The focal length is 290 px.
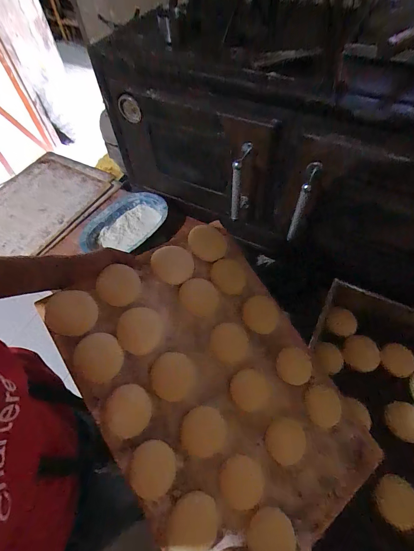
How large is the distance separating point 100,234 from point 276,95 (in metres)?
0.768

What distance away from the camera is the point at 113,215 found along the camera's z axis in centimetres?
112.5

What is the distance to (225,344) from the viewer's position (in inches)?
22.91

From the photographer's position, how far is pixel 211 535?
1.478 feet

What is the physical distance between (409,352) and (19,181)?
1.546 meters

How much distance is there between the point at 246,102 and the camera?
2.408 feet

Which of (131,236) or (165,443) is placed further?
(131,236)

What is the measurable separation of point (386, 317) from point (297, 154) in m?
0.479

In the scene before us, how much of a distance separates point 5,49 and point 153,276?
213.2 centimetres

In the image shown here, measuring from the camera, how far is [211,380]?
552 millimetres

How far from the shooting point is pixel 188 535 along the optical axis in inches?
17.52

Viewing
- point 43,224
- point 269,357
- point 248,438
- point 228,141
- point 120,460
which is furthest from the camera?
point 43,224

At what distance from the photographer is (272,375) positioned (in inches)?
23.24

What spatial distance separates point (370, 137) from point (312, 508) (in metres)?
0.756

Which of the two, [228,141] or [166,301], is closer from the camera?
[166,301]

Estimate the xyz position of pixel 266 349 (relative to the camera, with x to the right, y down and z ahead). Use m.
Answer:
(0.123, 0.153, 0.603)

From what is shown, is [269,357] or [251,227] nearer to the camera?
[269,357]

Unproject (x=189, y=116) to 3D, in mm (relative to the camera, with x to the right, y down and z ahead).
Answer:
(-48, -441, 805)

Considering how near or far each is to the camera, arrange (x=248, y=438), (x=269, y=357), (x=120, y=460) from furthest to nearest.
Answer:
1. (x=269, y=357)
2. (x=248, y=438)
3. (x=120, y=460)

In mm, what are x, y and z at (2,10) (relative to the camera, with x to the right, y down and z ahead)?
(-1195, -1551, 1694)

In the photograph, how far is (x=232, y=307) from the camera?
0.611 m

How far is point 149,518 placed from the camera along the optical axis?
44.9 centimetres

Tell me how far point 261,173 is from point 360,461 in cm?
73.6
